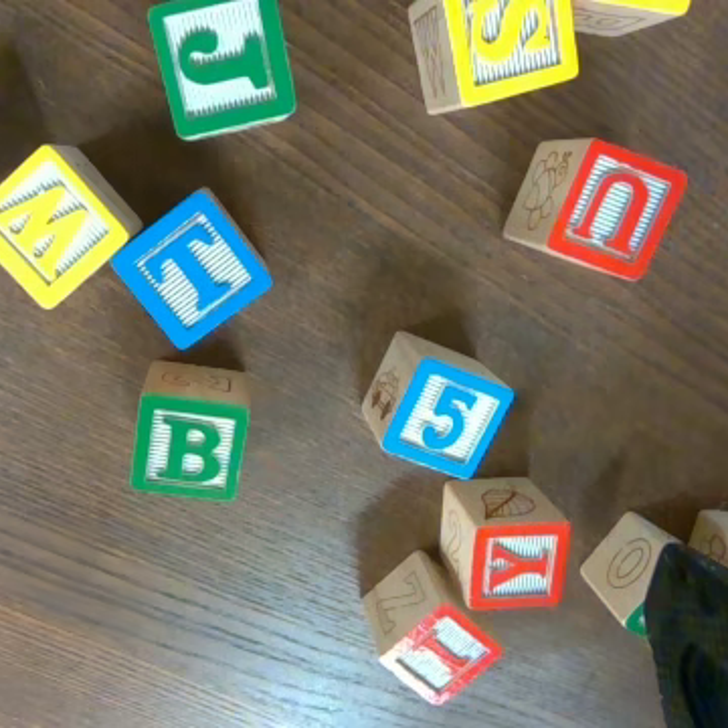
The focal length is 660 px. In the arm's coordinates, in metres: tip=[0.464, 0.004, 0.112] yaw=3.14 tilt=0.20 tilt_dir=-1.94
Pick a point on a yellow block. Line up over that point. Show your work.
Yellow block: pixel (43, 223)
Spot straight below the gripper: (255, 383)
Error right in the picture ~ -0.053 m
Error up in the picture ~ 0.048 m
Picture right, in the arm's axes = (cos(yaw), sin(yaw)) = (cos(3.14), sin(3.14)) = (-1.000, 0.002)
Picture up, in the arm's axes = (-sin(yaw), cos(yaw)) = (-0.002, -1.000)
Move = error right * picture right + error up * picture up = -0.053 * (-1.000, 0.002) + 0.048 * (-0.002, -1.000) = (0.053, -0.048) m
Goal = tip + move = (0.464, 0.004) + (0.053, -0.048) = (0.517, -0.044) m
Distance to move = sqrt(0.053**2 + (-0.048)**2) = 0.072 m
Already lined up (within 0.02 m)? 0.072 >= 0.02, so no
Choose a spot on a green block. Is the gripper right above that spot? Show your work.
Green block: pixel (217, 37)
Spot straight below the gripper: (255, 383)
Error right in the picture ~ -0.009 m
Error up in the picture ~ 0.091 m
Picture right, in the arm's axes = (cos(yaw), sin(yaw)) = (cos(3.14), sin(3.14)) = (-1.000, 0.002)
Picture up, in the arm's axes = (-sin(yaw), cos(yaw)) = (-0.002, -1.000)
Move = error right * picture right + error up * picture up = -0.009 * (-1.000, 0.002) + 0.091 * (-0.002, -1.000) = (0.009, -0.091) m
Goal = tip + move = (0.464, 0.004) + (0.009, -0.091) = (0.473, -0.087) m
Distance to move = sqrt(0.009**2 + (-0.091)**2) = 0.091 m
Lined up (within 0.02 m)? 0.091 >= 0.02, so no
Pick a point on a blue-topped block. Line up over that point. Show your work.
Blue-topped block: pixel (191, 269)
Spot straight below the gripper: (255, 383)
Error right in the picture ~ -0.017 m
Error up in the picture ~ 0.036 m
Picture right, in the arm's axes = (cos(yaw), sin(yaw)) = (cos(3.14), sin(3.14)) = (-1.000, 0.002)
Picture up, in the arm's axes = (-sin(yaw), cos(yaw)) = (-0.002, -1.000)
Move = error right * picture right + error up * picture up = -0.017 * (-1.000, 0.002) + 0.036 * (-0.002, -1.000) = (0.017, -0.036) m
Goal = tip + move = (0.464, 0.004) + (0.017, -0.036) = (0.481, -0.032) m
Distance to move = sqrt(0.017**2 + (-0.036)**2) = 0.040 m
Already lined up (within 0.02 m)? 0.040 >= 0.02, so no
